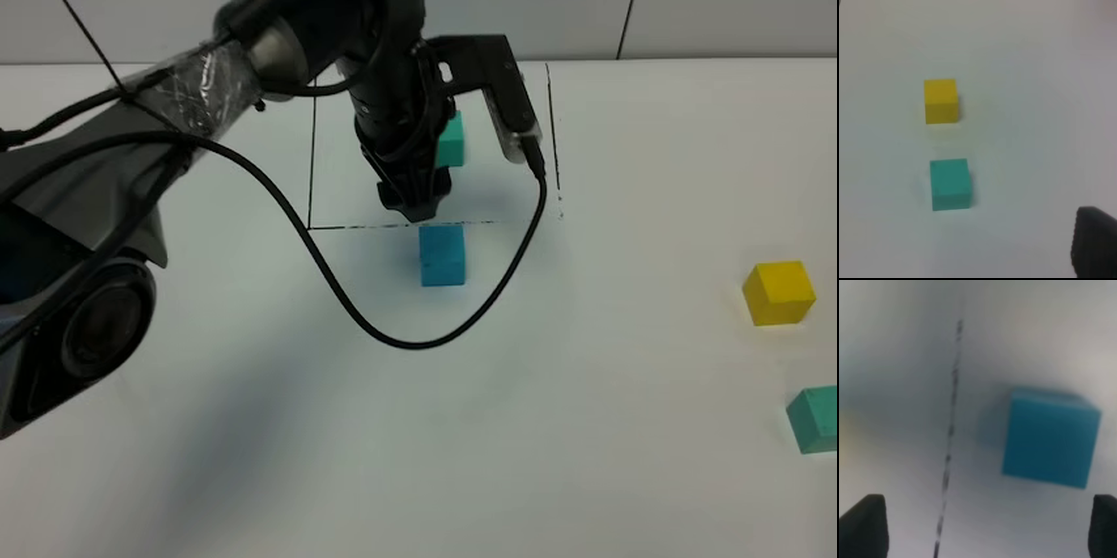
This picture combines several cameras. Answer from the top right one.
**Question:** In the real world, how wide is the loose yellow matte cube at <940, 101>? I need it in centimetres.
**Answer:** 3.9 cm

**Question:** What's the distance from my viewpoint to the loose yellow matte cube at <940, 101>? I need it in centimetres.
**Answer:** 40.8 cm

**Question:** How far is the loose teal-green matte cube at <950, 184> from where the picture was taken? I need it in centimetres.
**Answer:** 34.7 cm

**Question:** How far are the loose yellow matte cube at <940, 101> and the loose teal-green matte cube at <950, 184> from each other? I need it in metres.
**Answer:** 0.108 m

